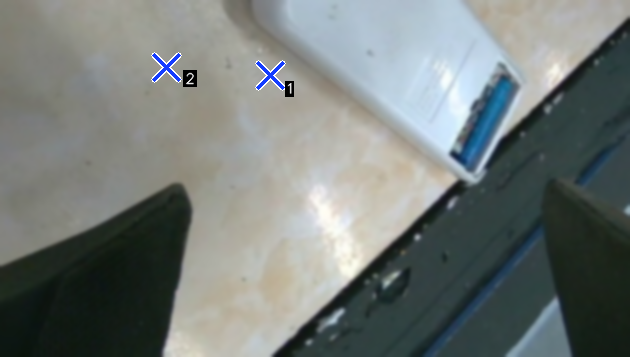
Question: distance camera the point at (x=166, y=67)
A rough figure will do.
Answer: 0.17 m or so.

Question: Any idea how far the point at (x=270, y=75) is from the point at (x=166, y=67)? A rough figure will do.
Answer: Looks like 0.04 m.

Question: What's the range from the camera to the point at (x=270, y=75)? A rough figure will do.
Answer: 0.19 m from the camera.

